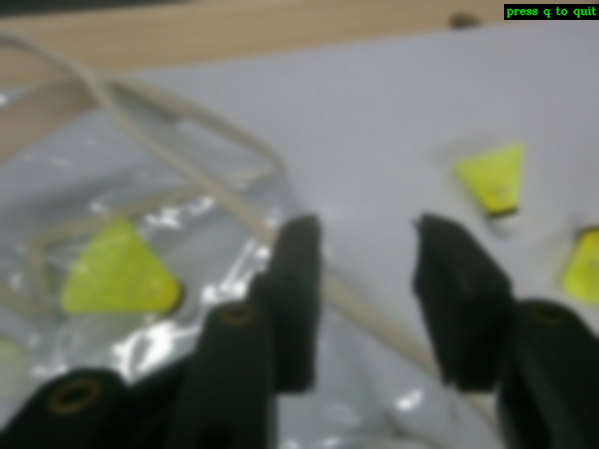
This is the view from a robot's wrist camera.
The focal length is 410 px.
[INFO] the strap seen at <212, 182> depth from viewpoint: 15.4 cm
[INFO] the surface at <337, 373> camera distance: 31.5 cm
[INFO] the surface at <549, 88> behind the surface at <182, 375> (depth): 39.5 cm
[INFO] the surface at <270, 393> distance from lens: 5.6 cm
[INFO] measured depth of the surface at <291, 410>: 30.3 cm
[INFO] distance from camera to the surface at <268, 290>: 7.8 cm
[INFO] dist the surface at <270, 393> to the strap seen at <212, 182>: 10.9 cm
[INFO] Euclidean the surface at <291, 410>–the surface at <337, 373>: 4.4 cm
